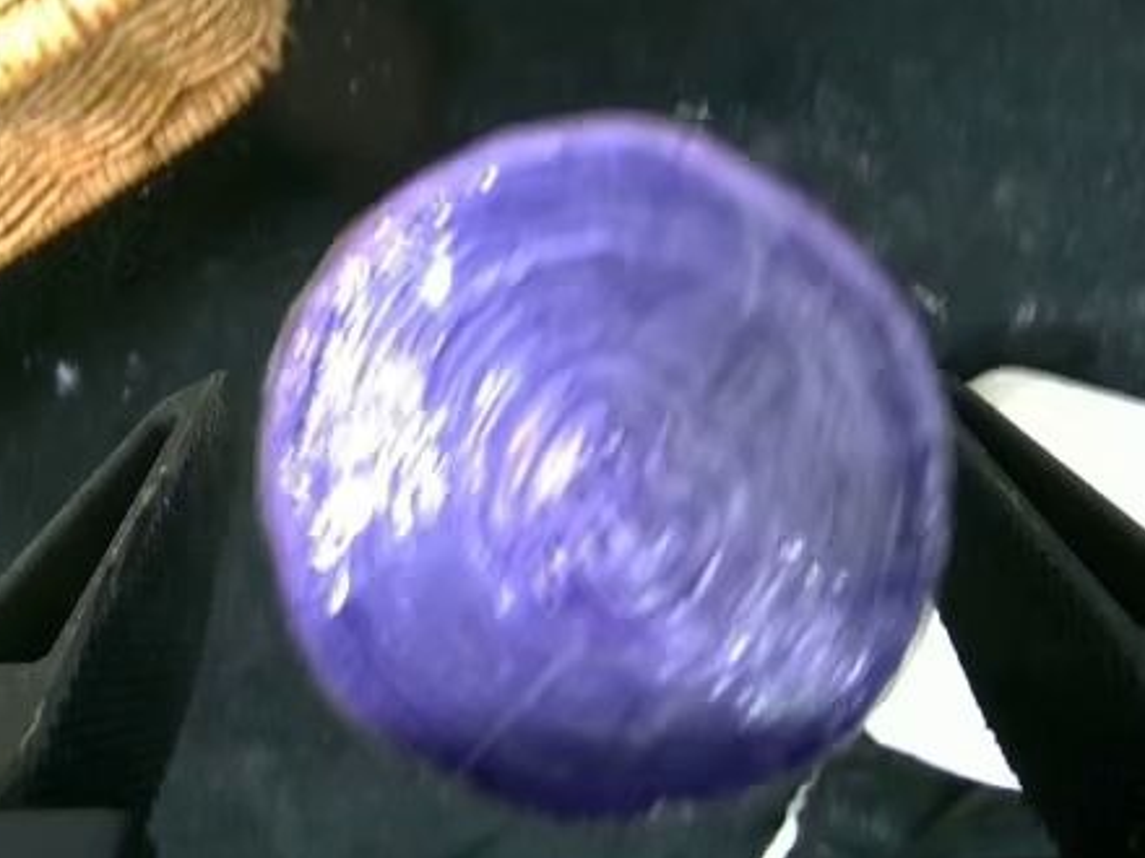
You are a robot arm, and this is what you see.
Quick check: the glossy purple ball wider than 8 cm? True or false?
false
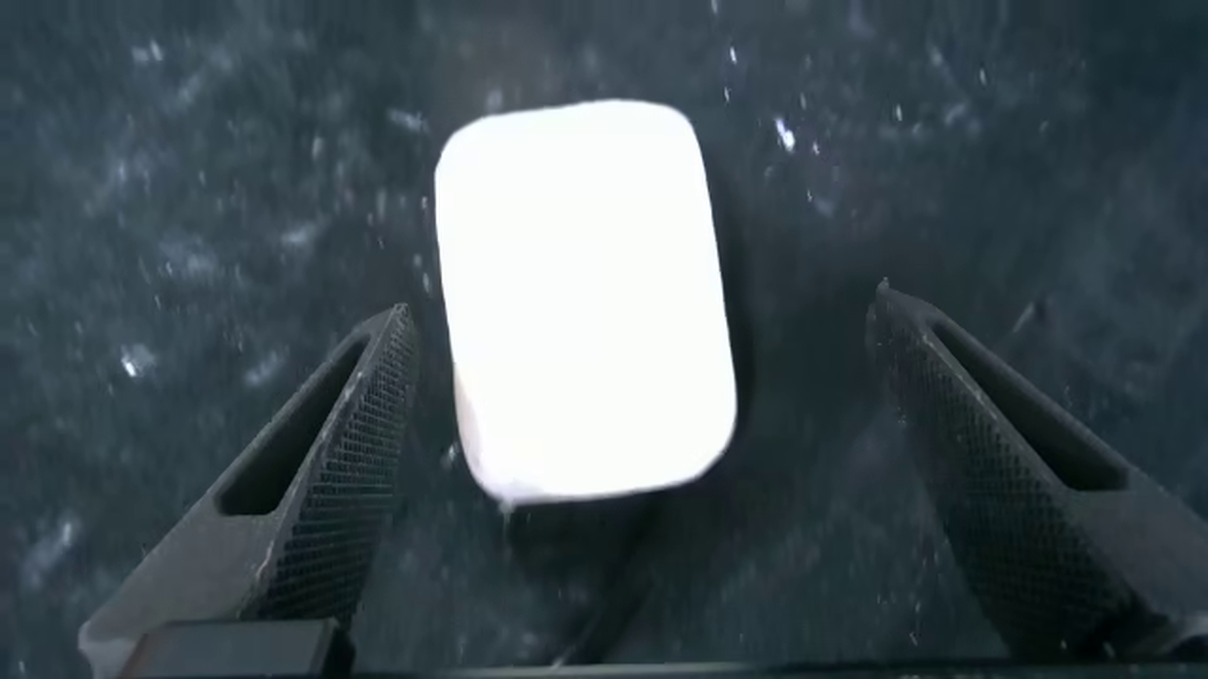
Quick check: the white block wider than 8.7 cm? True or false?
false
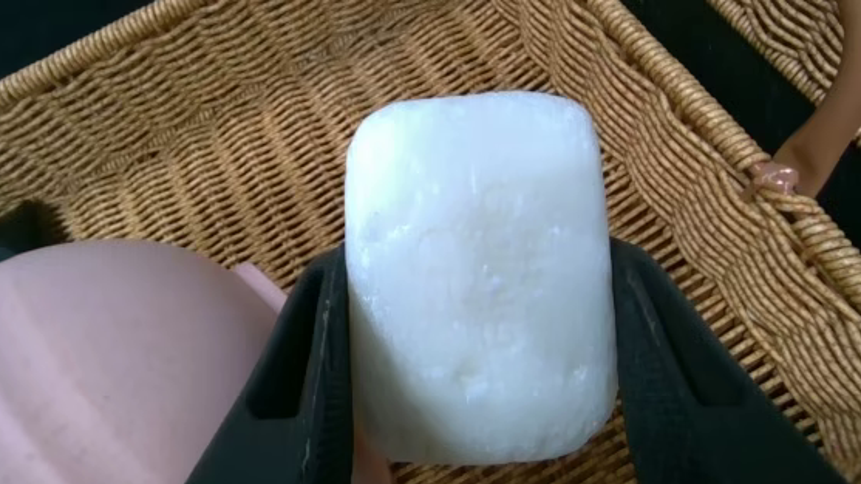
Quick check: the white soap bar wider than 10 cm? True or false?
false
